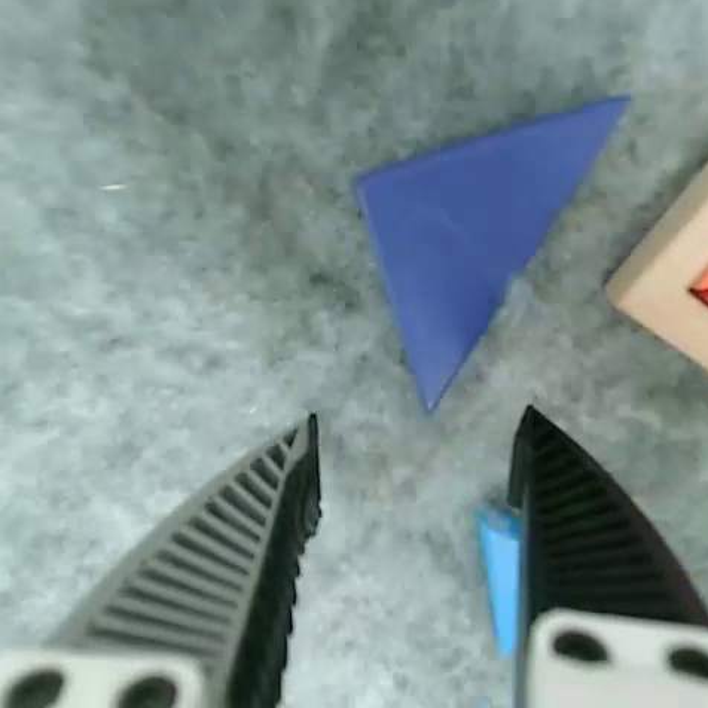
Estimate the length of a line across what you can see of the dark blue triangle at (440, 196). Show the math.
Physical size: about 3.2 cm
Opposite edges: (389, 164), (533, 257)
Size in pixels = sqrt((533 - 389)^2 + (257 - 164)^2) = 171 px
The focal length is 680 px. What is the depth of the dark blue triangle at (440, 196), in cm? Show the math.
Depth = focal length * physical size / size in pixels = 680 * 3.2 / 171 = 12.7 cm
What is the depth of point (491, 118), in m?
0.115
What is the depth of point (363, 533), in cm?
15.9
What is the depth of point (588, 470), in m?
0.109
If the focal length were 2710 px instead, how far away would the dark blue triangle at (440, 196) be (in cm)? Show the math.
Depth = focal length * physical size / size in pixels = 2710 * 3.2 / 171 = 50.7 cm
